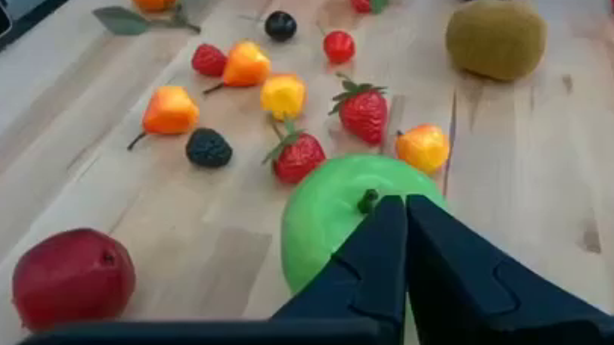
Query: distance gripper fingertips→the strawberry at pixel <360, 102>?
Result: Approximately 20.6 centimeters
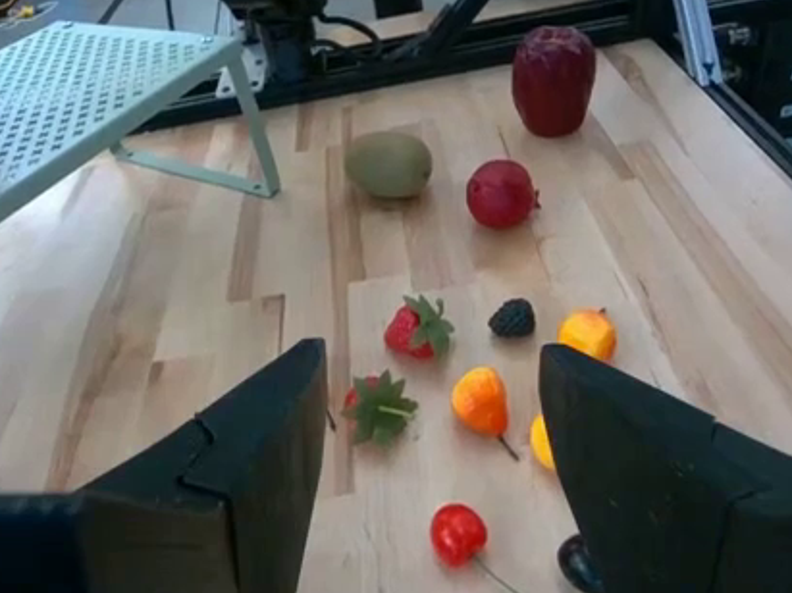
Query: distance gripper fingertips→the dark berry at pixel <511, 322>?
Result: Approximately 26.3 centimeters
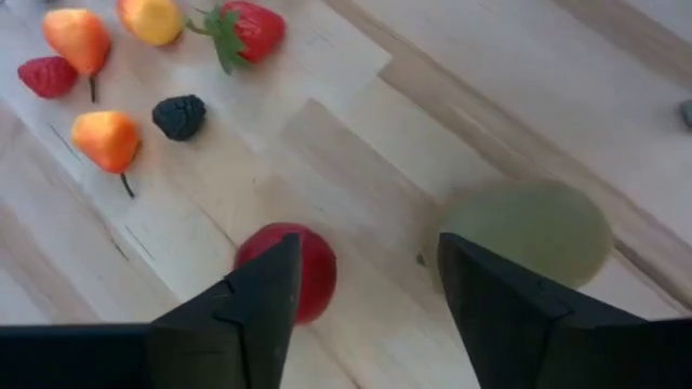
Query: distance gripper fingertips→the dark berry at pixel <178, 112>?
Result: Approximately 13.9 centimeters
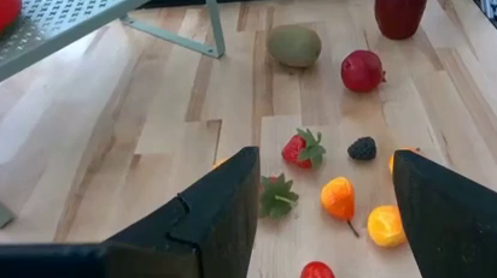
Query: distance gripper fingertips→the dark berry at pixel <362, 152>?
Result: Approximately 26.4 centimeters
